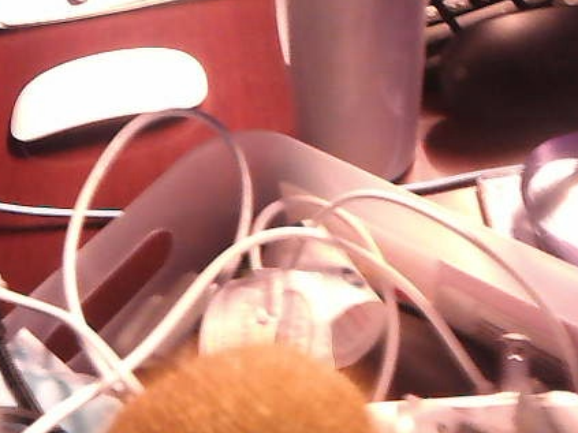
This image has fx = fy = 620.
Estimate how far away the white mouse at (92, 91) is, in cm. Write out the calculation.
True size ≈ 11.4 cm
Edges: (14, 108), (203, 68)
Apparent size = sqrt((203 - 14)^2 + (108 - 68)^2) = 193 px
Distance from the camera = focal length * true size / apparent size = 620 * 11.4 / 193 = 36.6 cm
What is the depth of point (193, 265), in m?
0.240
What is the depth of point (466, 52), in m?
0.324
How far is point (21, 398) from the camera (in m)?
0.169
